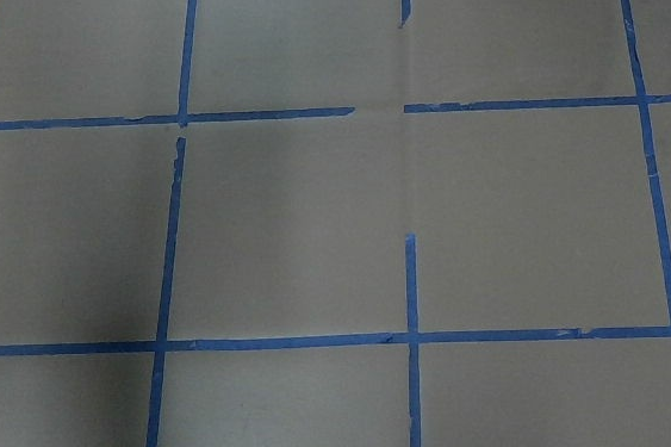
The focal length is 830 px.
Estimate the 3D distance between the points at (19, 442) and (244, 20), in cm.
47.9
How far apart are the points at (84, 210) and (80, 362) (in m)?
0.155
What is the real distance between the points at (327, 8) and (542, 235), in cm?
34.8
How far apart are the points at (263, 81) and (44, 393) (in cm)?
37.4
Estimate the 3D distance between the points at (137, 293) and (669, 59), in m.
0.603
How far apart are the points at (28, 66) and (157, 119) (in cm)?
17.3
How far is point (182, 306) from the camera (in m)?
0.807
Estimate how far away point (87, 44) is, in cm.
94.1
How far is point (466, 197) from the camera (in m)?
0.839
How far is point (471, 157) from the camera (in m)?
0.860
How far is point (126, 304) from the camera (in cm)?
81.2
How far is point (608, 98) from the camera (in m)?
0.874
